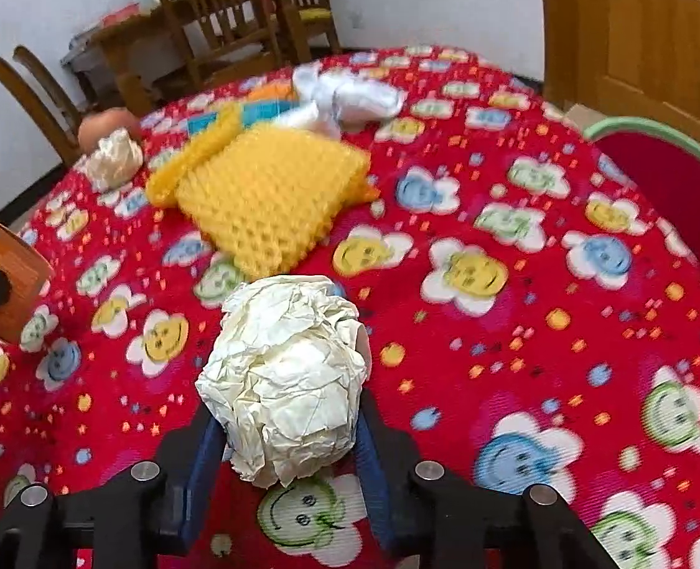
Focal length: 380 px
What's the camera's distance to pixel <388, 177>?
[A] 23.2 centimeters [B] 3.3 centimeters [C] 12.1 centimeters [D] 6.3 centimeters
[A]
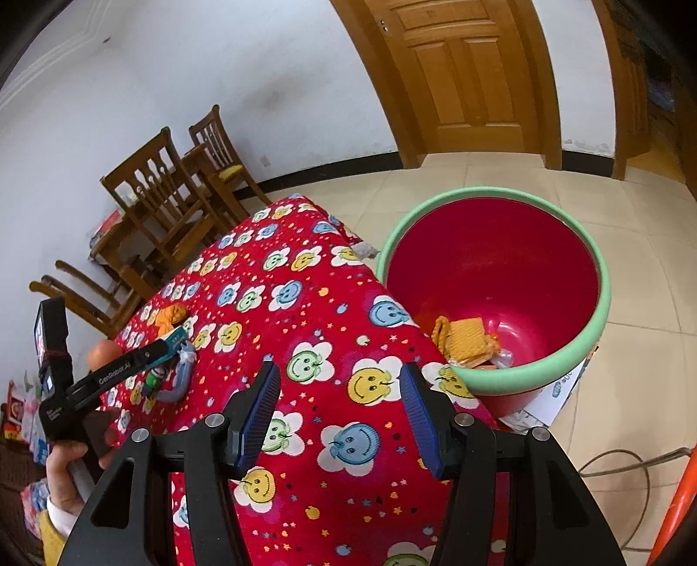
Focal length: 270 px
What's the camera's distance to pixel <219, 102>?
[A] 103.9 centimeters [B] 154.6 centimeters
[B]
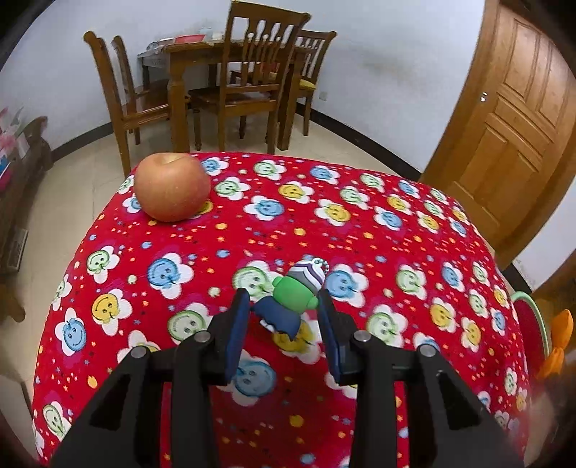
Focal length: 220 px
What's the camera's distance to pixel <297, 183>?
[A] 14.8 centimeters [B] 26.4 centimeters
[B]
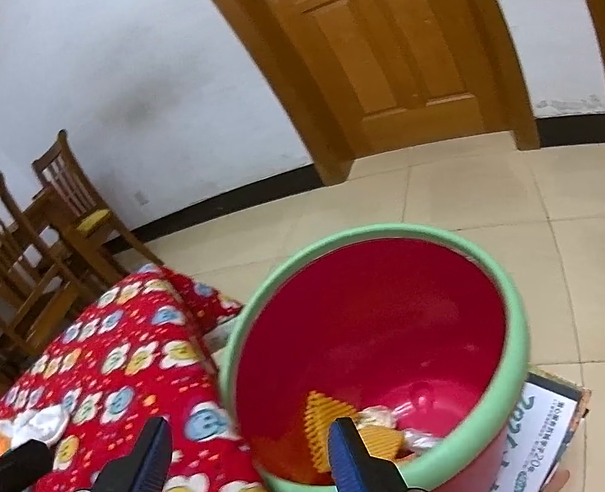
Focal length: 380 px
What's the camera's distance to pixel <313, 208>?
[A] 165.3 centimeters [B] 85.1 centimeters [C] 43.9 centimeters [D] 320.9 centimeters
[A]
